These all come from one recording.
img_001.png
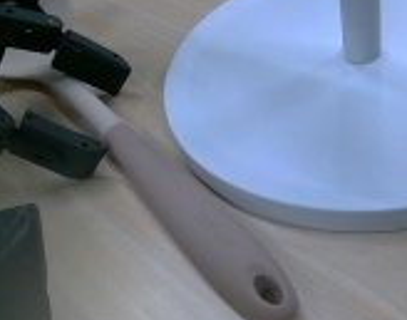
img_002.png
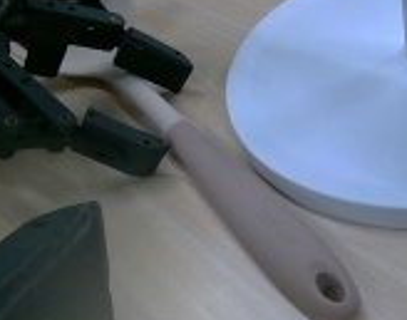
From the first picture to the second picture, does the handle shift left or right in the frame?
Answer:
Right
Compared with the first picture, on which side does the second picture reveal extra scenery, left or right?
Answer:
Left
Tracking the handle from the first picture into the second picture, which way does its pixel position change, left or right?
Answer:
Right
